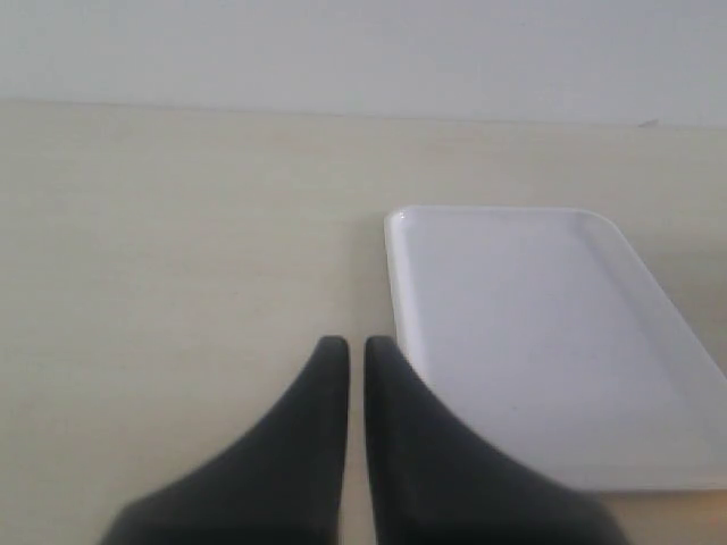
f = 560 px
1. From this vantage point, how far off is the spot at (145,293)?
40.1 centimeters
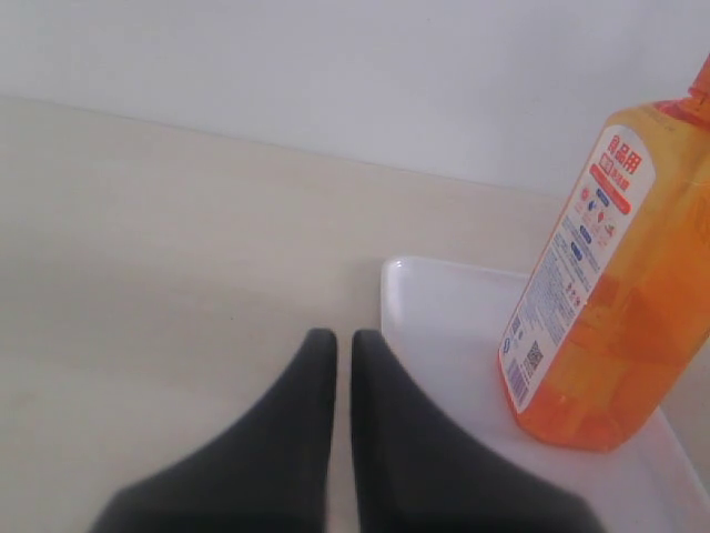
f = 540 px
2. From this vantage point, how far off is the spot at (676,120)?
26.6 centimeters
